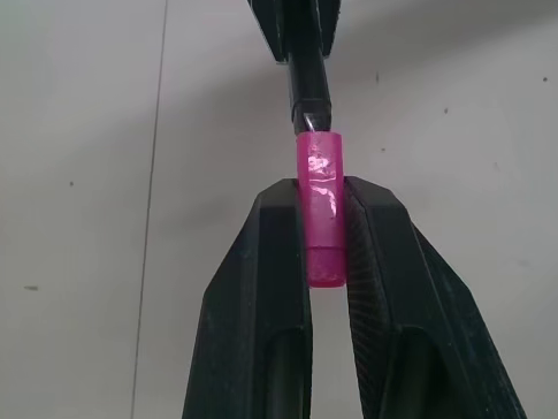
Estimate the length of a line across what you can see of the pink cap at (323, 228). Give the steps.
True size ~ 3.3 cm
Endpoints: (318, 133), (327, 287)
Size in the image = sqrt((327 - 318)**2 + (287 - 133)**2) = 154 px
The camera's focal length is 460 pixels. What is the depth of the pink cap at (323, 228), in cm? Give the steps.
Depth = focal length * true size / size in the image = 460 * 3.3 / 154 = 9.9 cm
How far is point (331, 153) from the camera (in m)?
0.10
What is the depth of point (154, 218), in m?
0.30
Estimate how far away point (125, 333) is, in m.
0.26
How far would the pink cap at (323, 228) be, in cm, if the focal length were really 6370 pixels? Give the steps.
Depth = focal length * true size / size in the image = 6370 * 3.3 / 154 = 136.5 cm
